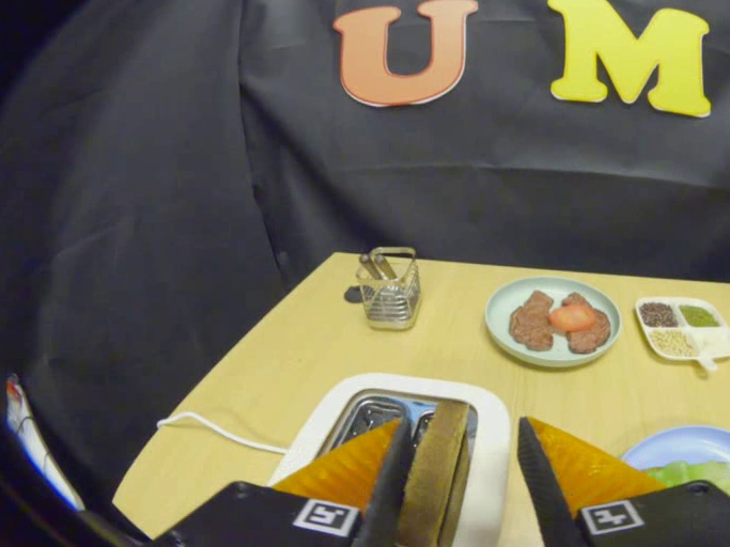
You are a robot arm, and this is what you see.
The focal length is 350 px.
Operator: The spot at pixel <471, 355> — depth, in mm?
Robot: approximately 437 mm
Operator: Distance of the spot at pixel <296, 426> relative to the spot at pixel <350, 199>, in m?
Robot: approximately 0.601 m
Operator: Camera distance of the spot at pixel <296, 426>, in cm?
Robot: approximately 37.1 cm
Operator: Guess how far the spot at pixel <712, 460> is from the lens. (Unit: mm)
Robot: approximately 153 mm
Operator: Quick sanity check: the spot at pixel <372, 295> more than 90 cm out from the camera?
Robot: nope
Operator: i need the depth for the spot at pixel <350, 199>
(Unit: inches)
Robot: approximately 32.0 in
